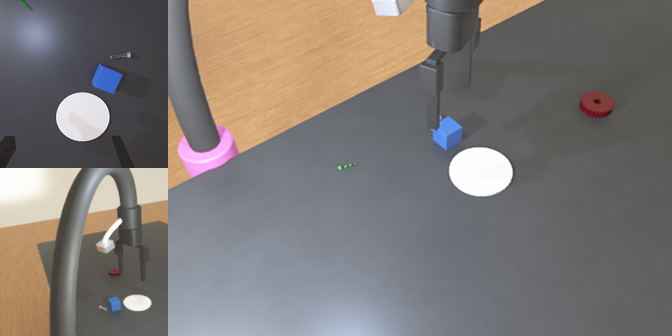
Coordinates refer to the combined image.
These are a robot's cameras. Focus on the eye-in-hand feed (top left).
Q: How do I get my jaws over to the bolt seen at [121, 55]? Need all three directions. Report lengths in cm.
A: 8.7 centimetres right, then 6.8 centimetres up, then 13.2 centimetres forward
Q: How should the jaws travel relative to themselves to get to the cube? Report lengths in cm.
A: 5.9 centimetres right, then 3.5 centimetres up, then 10.4 centimetres forward
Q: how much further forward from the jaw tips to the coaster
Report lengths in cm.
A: ~13.4 centimetres
